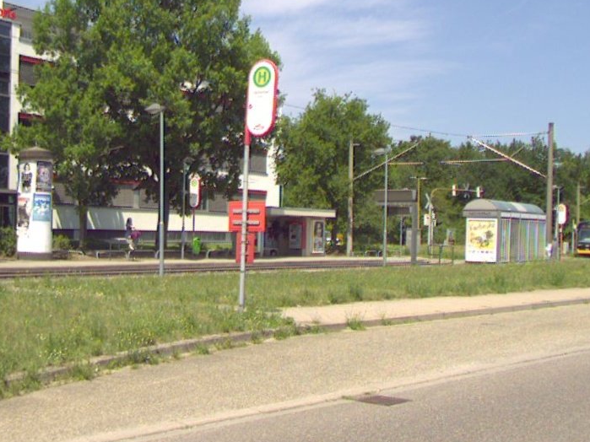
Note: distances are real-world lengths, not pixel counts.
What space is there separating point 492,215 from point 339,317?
2641 cm

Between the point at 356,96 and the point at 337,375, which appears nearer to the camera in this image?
the point at 337,375

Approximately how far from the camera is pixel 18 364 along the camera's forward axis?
798 cm

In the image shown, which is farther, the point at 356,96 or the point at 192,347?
the point at 356,96

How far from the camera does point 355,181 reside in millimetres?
55554

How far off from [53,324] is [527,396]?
5508mm

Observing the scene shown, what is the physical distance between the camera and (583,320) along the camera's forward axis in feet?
56.8

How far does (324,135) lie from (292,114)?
2.41m

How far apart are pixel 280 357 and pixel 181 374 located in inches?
77.8

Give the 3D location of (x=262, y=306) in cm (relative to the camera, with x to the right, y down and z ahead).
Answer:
(-56, 133, 1372)

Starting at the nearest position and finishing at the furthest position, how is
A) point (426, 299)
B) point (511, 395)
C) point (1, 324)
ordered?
point (511, 395) → point (1, 324) → point (426, 299)

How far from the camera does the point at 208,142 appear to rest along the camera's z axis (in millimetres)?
39162

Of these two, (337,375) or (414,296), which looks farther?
(414,296)

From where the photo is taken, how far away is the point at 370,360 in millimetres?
10982

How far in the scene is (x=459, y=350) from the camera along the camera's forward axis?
12.4m

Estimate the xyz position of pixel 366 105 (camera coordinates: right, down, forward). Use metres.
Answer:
(4.49, -7.39, 58.13)

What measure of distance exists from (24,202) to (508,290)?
59.2 feet

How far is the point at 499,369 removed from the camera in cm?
1112

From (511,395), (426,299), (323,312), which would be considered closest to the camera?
(511,395)

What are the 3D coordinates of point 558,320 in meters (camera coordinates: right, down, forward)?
(4.83, 1.82, 17.30)

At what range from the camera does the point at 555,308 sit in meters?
19.8

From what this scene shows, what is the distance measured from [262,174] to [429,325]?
2076 inches

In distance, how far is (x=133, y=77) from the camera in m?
38.5
